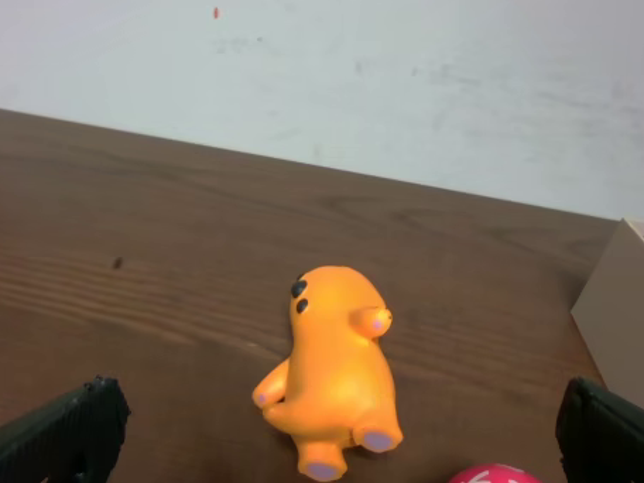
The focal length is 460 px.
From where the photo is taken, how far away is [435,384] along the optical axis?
12.63 inches

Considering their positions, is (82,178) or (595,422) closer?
(595,422)

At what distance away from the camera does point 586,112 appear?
21.25 inches

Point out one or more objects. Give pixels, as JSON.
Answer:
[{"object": "ball", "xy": [497, 482]}]

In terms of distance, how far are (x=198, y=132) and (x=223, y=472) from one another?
0.471m

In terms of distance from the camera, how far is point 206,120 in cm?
60.7

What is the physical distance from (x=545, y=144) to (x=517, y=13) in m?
0.161

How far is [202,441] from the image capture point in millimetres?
262

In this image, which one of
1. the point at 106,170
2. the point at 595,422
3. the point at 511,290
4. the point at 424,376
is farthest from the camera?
the point at 106,170

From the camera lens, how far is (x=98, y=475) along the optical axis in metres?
0.088

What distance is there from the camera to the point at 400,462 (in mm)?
267

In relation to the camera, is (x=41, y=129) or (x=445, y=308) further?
(x=41, y=129)

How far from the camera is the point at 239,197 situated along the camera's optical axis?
515mm

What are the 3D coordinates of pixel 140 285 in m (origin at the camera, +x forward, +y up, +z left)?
(0.366, -0.035, 0.143)

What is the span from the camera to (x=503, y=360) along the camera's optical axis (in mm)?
350

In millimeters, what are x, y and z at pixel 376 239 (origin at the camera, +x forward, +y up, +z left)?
(478, 2, -57)

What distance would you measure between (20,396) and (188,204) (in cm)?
25.3

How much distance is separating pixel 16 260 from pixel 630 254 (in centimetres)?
47.9
